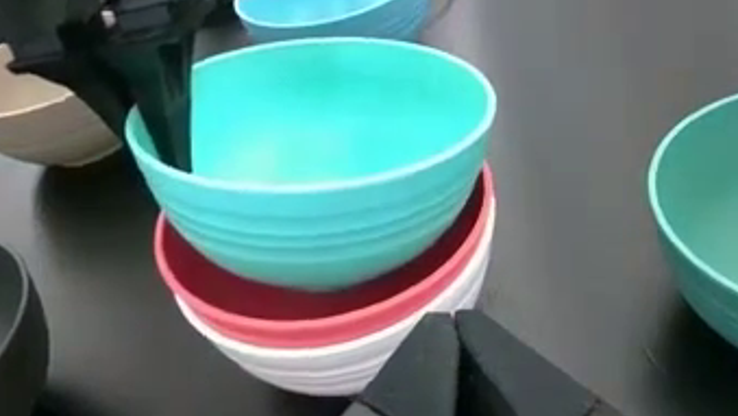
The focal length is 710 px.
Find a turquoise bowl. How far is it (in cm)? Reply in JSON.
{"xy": [316, 160], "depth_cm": 36.5}
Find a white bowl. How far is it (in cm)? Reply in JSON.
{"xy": [338, 353], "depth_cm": 26.2}
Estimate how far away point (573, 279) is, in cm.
37.1
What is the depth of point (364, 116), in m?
0.361
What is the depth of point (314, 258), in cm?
25.6
